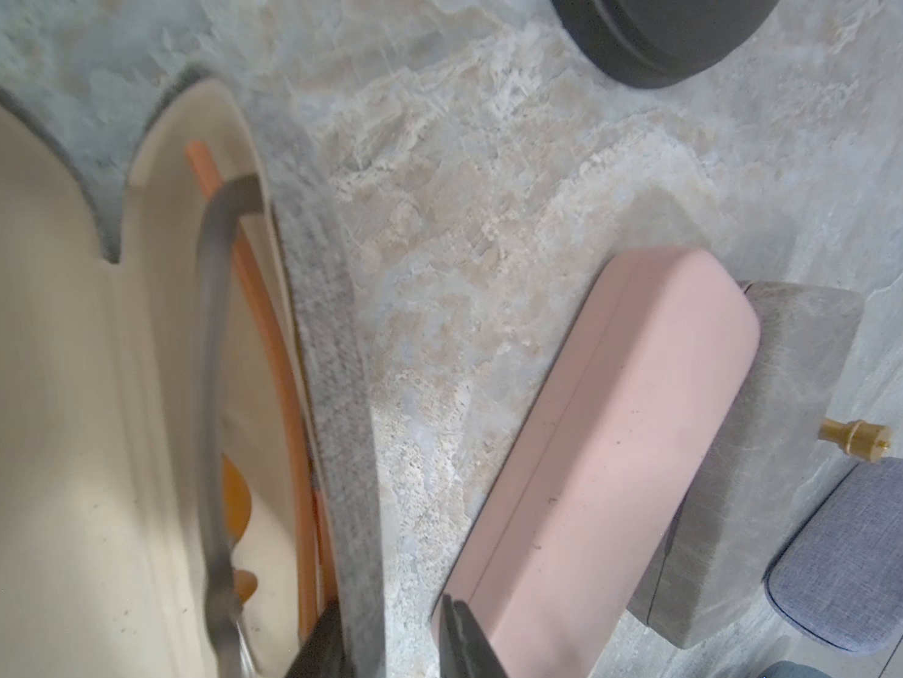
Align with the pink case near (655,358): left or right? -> Right
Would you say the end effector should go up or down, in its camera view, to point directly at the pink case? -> Up
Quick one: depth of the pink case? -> Approx. 0.124 m
